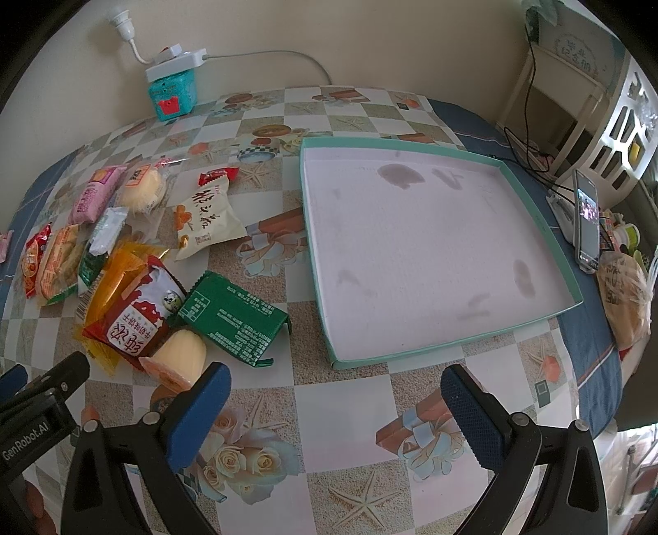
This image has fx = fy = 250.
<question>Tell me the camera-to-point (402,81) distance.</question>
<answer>39.3 centimeters.</answer>
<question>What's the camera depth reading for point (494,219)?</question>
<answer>25.2 centimeters.</answer>
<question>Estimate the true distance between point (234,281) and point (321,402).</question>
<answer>11.2 centimeters.</answer>
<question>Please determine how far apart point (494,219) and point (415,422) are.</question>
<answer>24.4 centimeters.</answer>
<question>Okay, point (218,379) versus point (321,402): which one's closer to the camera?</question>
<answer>Point (218,379).</answer>
